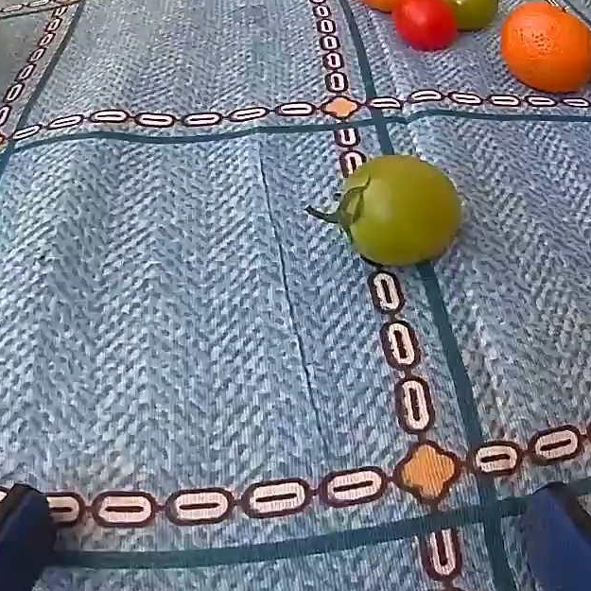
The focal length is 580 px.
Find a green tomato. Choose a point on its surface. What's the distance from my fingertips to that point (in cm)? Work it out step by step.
Where the fingertips would meet: pixel (282, 480), depth ≈ 13.1 cm
Green tomato: pixel (402, 211), depth ≈ 13.3 cm
Ahead = object depth − fingertip depth = 13.3 − 13.1 = 0.2 cm
Right of the fingertips ≈ 2.8 cm
Down from the fingertips ≈ -6.2 cm
Distance = √(ahead² + right² + down²) = √(0.2² + 2.8² + (-6.2)²) = 6.8 cm
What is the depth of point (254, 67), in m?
0.207
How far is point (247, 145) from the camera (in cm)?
17.7
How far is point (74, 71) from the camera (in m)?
0.208
